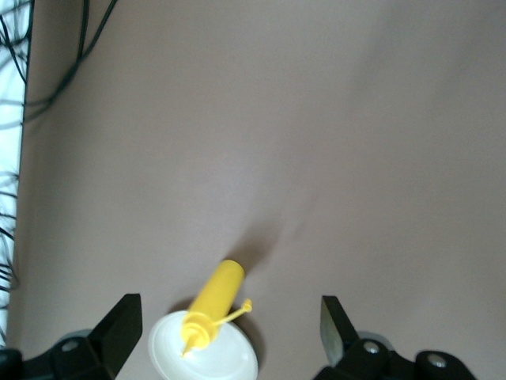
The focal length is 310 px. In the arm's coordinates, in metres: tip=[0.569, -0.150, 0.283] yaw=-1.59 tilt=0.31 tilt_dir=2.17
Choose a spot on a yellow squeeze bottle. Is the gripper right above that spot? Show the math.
Yellow squeeze bottle: at (208, 310)
Where the gripper would land: (296, 175)
Gap right in the image ≈ -0.094 m
Gap up in the image ≈ -0.150 m
Image right, in the arm's axes = (cos(yaw), sin(yaw)) = (cos(-1.59), sin(-1.59)) = (-0.019, -1.000)
Image up, in the arm's axes = (-sin(yaw), cos(yaw)) = (1.000, -0.019)
Move = gap right * image right + gap up * image up = -0.094 * (-0.019, -1.000) + (-0.150) * (1.000, -0.019) = (-0.148, 0.097) m
New position = tip + move = (0.569, -0.150) + (-0.148, 0.097) = (0.421, -0.053) m
Length of the move = sqrt((-0.148)^2 + 0.097^2) = 0.177 m
Lined up (within 0.02 m)? 0.177 >= 0.02, so no
